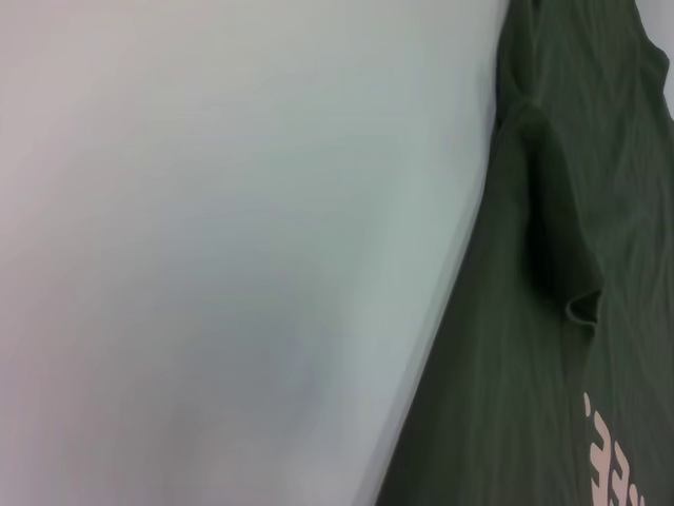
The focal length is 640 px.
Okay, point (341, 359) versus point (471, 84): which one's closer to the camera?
point (341, 359)
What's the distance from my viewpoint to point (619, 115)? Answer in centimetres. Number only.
52.1
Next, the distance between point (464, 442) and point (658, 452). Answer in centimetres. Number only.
30.7
